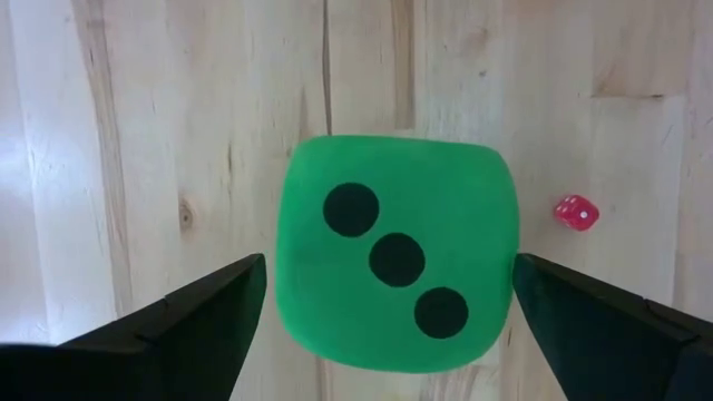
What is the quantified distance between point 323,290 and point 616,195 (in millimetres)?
160

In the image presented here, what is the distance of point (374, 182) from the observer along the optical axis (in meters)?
0.110

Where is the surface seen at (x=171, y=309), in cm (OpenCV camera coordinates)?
(-3.7, 2.0, 7.0)

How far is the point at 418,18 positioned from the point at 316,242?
0.132 meters

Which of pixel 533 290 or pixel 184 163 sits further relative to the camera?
pixel 184 163

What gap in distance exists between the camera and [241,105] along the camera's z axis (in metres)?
0.191

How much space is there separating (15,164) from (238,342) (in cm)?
21.1

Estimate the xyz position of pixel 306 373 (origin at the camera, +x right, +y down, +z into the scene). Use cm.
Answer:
(-3.0, 9.6, 20.3)

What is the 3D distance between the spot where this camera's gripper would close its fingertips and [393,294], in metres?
0.009

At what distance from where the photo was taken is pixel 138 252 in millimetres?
204

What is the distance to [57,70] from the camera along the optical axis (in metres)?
0.197

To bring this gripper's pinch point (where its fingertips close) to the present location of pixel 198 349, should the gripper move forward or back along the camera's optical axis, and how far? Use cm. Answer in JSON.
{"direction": "back", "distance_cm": 4.0}

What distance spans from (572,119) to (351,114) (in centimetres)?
11.1

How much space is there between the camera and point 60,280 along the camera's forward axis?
209 mm

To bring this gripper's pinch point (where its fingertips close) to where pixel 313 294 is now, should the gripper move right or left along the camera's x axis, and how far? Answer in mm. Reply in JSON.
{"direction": "left", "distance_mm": 24}

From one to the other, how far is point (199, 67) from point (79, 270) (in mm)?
137

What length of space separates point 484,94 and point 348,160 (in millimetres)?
105

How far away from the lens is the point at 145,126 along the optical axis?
19.6 centimetres

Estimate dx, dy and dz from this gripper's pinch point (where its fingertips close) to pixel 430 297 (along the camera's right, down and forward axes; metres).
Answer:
(0.012, 0.010, 0.002)

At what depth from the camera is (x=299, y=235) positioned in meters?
0.112

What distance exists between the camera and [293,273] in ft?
0.368

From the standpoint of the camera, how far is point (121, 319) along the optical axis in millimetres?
65

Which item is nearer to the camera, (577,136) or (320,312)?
(320,312)

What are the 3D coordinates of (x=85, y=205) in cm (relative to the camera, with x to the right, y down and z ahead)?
(-15.7, 0.1, 20.4)

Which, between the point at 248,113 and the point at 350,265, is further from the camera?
the point at 248,113
